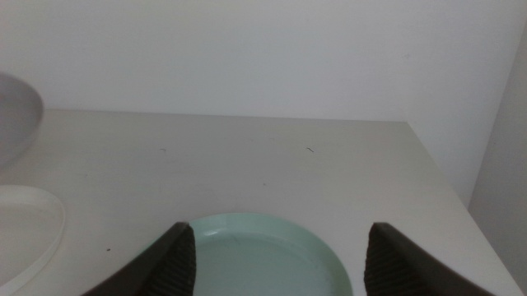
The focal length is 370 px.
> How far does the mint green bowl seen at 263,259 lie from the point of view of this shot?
About 33.9 cm.
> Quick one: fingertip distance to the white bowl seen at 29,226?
About 36.1 cm straight-line.
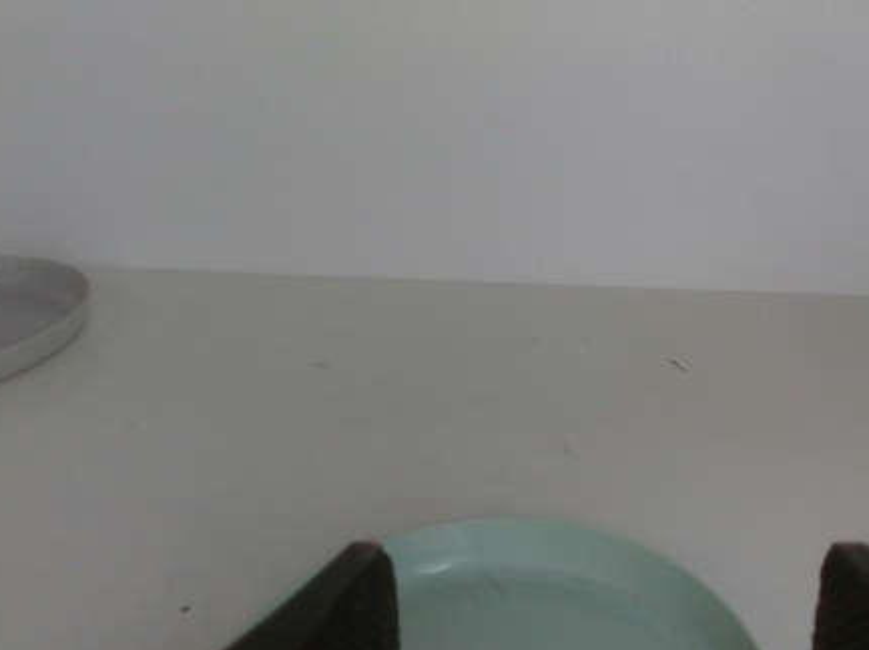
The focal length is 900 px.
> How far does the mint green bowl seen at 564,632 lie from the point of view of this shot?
About 33.9 cm.
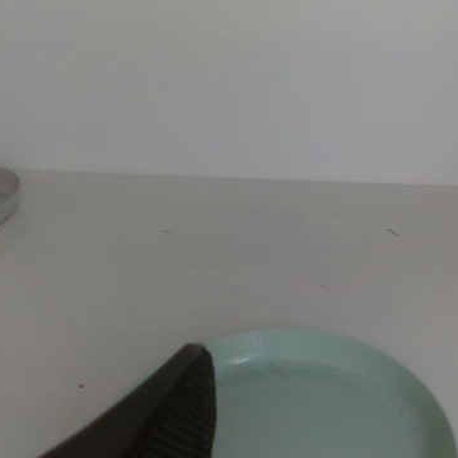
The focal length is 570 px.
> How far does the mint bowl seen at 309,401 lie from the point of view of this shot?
About 34.0 cm.
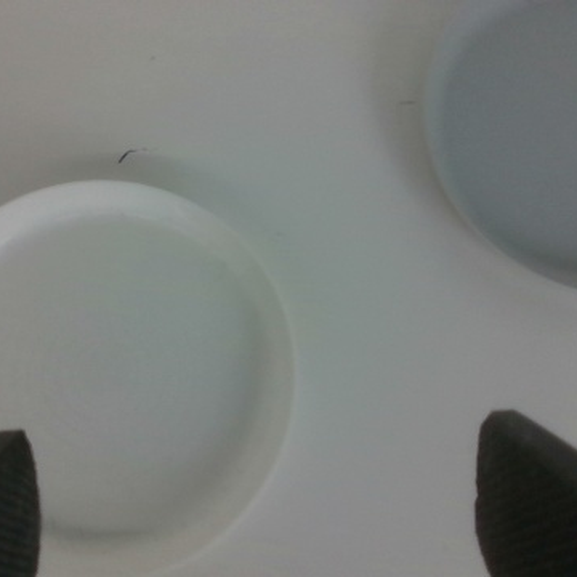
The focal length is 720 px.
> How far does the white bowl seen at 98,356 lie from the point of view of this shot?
About 35.8 cm.
